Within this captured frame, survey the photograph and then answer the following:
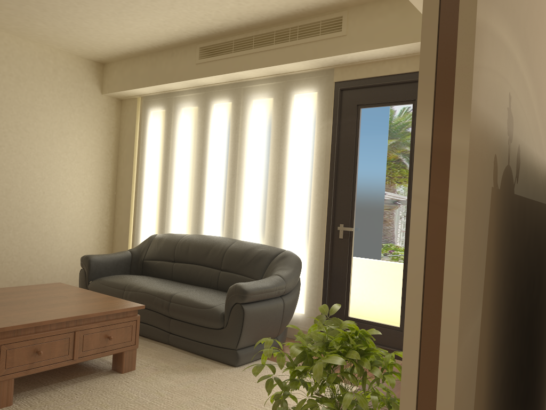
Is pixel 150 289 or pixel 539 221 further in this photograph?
pixel 150 289

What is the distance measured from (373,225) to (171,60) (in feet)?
9.79

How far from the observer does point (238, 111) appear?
5.12m

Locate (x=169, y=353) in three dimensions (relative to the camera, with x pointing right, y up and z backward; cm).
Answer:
(-86, -123, -393)

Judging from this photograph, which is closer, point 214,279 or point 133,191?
point 214,279

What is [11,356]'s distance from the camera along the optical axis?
9.07ft

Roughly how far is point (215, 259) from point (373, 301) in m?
1.56

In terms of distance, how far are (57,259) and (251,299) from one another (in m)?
3.26

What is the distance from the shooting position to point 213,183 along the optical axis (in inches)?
208

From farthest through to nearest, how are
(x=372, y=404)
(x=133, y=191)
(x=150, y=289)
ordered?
(x=133, y=191), (x=150, y=289), (x=372, y=404)

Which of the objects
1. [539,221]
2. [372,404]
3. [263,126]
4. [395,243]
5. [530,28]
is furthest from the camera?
[263,126]

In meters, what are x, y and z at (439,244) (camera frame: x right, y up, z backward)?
(0.34, -0.08, -0.96)

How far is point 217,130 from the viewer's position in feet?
17.4

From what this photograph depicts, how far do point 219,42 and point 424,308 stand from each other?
447 cm

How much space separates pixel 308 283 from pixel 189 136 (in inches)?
90.6

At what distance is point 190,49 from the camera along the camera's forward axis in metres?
5.20

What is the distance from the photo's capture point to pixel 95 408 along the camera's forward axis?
2804mm

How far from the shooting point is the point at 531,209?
157 cm

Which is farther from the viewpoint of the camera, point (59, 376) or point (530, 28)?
point (59, 376)

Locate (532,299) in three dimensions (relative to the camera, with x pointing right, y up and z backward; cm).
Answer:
(92, -33, -167)

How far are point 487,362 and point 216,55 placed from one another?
4721 mm

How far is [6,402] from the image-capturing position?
2757 mm

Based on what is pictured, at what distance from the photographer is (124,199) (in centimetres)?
629
